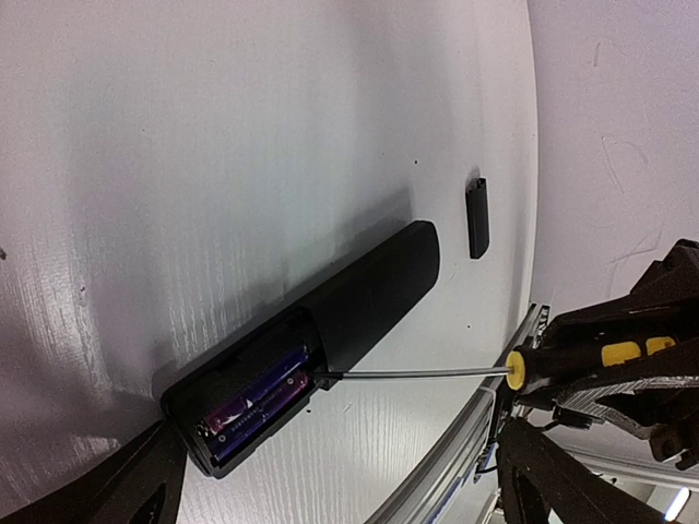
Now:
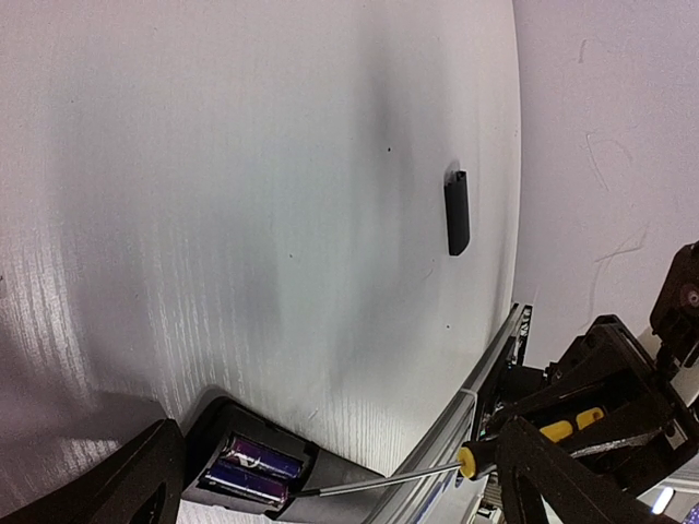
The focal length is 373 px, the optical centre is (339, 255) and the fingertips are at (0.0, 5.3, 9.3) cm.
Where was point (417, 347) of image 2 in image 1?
[440, 346]
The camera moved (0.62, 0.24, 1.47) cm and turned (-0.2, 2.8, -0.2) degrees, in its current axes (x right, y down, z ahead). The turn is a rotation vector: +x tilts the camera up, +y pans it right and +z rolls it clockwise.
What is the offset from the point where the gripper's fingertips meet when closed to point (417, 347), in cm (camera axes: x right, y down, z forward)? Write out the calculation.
Same point in image 1: (440, 346)
Lens distortion: small
Corrected for the turn = (440, 346) rotated by (0.2, -2.8, 0.2) degrees = (420, 344)
Disparity in x = 420 - 417 = 3 px, too small to triangulate
Depth ≈ 24.3 cm
Right of the camera ≈ 5.3 cm
Down from the camera ≈ 6.2 cm
Offset = (right, down, depth) - fingertips = (5.3, 6.2, 24.3) - (0.0, 5.3, 9.3) = (5.3, 0.9, 15.0) cm
Is that point where the fingertips would close? no
